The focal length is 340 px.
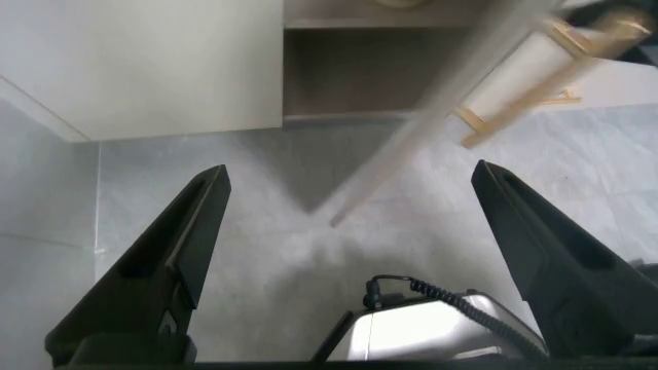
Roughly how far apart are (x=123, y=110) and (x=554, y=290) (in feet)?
2.195

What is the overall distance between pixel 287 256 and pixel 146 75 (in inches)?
18.83

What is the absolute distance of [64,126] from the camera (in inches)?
23.31

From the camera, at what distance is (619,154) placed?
103.1 cm

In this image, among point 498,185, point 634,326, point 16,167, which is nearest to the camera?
point 634,326

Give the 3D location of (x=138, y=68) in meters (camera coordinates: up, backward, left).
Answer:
(0.178, -0.484, 0.278)

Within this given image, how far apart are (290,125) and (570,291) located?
30.27 inches

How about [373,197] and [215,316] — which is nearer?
[215,316]

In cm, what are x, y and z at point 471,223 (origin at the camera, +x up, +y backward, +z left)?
(-9.1, -87.6, -38.3)

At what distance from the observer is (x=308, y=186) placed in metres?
0.837

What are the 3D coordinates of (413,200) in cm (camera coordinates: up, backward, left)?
(-3.1, -86.8, -22.7)

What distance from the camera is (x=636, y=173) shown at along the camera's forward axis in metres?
1.034

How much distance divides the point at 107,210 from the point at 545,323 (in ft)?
2.840

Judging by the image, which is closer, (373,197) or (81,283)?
(81,283)

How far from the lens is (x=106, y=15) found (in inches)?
15.29

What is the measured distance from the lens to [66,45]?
1.377ft

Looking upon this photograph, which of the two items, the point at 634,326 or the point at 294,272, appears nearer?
the point at 634,326

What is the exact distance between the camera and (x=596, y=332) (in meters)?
0.071

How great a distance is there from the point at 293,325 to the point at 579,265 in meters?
0.751

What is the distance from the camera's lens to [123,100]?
21.70 inches

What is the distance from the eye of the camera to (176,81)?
53.0 cm

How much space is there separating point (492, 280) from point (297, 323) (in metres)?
0.506

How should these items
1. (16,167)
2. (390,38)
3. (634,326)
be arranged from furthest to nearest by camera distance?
(390,38), (16,167), (634,326)
